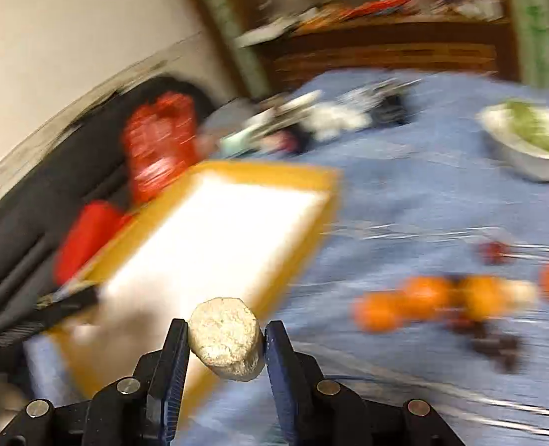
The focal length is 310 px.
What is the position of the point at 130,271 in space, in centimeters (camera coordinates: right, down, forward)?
(-19.2, 6.4, 37.2)

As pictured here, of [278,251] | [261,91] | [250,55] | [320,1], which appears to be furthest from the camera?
[261,91]

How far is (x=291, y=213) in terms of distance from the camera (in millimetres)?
364

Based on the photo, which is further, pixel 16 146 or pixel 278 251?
pixel 16 146

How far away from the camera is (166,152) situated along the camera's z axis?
931mm

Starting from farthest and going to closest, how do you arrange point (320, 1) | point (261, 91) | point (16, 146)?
point (261, 91) → point (320, 1) → point (16, 146)

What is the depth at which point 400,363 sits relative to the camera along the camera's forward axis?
197 mm

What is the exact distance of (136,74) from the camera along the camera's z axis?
4.529 feet

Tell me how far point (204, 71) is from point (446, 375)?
192.4 cm

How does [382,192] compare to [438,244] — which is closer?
[438,244]

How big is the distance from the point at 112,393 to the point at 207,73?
1.955 meters

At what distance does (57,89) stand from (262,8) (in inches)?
43.77

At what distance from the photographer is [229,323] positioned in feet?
0.363

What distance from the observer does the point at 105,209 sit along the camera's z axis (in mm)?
817

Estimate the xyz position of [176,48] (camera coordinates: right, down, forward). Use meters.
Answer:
(-0.532, -1.059, 1.543)

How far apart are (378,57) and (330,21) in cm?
25.5

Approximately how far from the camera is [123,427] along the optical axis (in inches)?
2.08

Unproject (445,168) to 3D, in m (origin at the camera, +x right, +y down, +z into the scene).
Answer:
(0.218, -0.071, 0.338)

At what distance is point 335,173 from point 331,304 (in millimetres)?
204

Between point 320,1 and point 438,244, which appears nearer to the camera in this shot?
point 438,244

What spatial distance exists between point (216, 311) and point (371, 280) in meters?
0.178

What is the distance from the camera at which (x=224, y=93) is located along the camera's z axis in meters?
1.813

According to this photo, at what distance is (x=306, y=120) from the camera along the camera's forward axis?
45.1 cm
